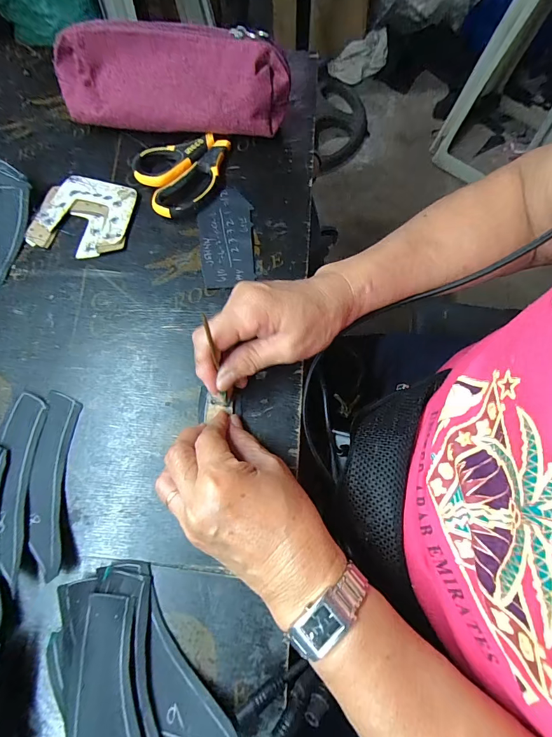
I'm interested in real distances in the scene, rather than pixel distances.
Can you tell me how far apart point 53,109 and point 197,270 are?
0.278 m

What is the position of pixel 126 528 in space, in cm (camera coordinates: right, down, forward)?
(-11.4, 12.2, 27.7)

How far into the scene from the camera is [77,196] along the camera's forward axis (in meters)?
0.368

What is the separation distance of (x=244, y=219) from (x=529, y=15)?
3.289 feet

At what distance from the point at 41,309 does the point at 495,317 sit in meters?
0.474

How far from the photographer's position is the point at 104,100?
36.9cm

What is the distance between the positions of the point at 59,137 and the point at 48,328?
23.2cm

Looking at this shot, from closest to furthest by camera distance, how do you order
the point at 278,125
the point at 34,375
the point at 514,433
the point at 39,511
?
the point at 514,433 < the point at 39,511 < the point at 34,375 < the point at 278,125

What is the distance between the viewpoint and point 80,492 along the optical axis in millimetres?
286

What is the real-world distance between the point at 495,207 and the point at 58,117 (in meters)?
0.464

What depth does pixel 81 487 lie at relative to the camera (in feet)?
0.942

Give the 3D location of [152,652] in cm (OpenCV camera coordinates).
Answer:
(-8.4, 19.4, 24.9)

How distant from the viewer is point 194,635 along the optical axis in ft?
0.834

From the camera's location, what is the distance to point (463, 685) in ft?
0.699

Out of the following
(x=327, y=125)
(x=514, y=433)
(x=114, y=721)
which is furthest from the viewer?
(x=327, y=125)

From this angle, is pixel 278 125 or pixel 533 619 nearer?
pixel 533 619

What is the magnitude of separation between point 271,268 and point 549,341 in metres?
0.227

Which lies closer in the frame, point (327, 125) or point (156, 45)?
point (156, 45)

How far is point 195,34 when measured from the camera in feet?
1.112

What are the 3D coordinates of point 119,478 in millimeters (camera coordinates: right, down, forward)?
(-124, 88, 289)

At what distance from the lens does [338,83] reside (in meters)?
1.384

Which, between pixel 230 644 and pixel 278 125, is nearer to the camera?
pixel 230 644

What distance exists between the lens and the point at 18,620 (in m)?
0.262
